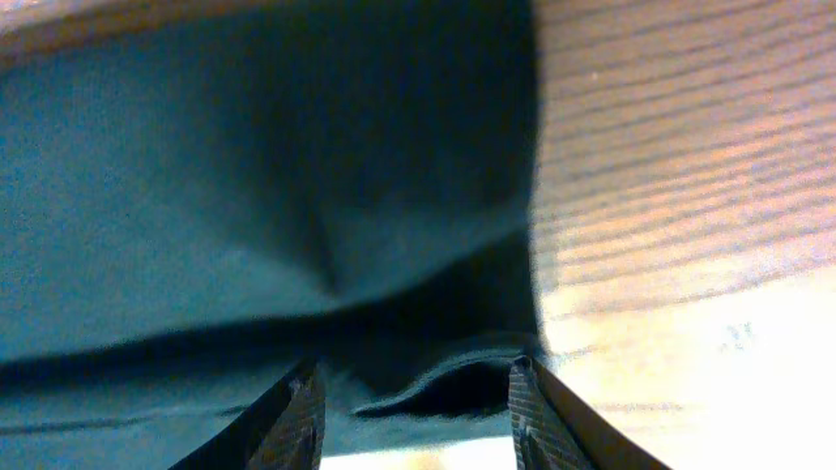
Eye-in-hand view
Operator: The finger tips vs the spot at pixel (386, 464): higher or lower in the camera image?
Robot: higher
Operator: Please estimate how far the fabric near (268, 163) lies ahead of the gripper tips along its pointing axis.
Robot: 2.8 cm
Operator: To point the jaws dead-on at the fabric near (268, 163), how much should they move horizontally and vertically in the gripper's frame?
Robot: left 3.5 cm; up 4.4 cm
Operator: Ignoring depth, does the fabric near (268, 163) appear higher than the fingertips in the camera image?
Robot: yes
